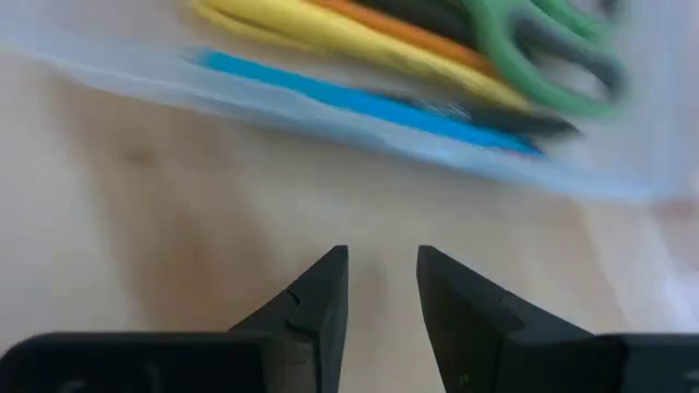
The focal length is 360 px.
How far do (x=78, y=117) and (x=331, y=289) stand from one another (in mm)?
91

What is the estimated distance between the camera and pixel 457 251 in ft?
0.460

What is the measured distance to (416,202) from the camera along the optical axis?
5.40 inches

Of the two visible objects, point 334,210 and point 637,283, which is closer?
point 334,210

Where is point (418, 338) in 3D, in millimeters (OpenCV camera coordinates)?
(25, 52, 131)

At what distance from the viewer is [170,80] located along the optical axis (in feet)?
0.367

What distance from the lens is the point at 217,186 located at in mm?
114

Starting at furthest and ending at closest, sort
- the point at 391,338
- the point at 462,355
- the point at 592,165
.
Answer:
1. the point at 592,165
2. the point at 391,338
3. the point at 462,355

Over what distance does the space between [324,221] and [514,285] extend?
85mm

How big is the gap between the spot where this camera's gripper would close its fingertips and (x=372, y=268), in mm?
21

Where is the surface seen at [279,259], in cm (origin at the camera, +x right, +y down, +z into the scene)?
(-2.4, 2.0, 11.9)

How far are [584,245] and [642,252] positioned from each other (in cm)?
3.8

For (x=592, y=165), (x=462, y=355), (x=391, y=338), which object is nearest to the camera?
(x=462, y=355)

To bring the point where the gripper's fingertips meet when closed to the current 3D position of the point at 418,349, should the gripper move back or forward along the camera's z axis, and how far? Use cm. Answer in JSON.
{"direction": "forward", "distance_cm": 2.1}

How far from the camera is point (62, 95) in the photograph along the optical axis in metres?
0.103

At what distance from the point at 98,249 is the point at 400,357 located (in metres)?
0.104

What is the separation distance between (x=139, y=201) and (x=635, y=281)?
0.700ft

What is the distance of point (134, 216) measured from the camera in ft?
0.346

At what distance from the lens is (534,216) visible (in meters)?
0.154

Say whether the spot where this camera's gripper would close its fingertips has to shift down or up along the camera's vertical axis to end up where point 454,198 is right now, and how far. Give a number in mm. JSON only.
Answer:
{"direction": "up", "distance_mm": 19}

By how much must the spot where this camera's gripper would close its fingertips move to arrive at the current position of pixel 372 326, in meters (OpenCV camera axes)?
(-0.002, 0.027, 0.017)

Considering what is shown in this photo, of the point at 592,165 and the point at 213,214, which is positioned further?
the point at 592,165

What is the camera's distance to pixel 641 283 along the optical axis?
0.558 feet

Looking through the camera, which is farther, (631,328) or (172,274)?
(631,328)

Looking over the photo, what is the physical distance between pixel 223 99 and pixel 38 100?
2.03 inches

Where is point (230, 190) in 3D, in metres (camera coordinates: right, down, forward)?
(-0.039, -0.003, 0.115)

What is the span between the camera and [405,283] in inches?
5.19
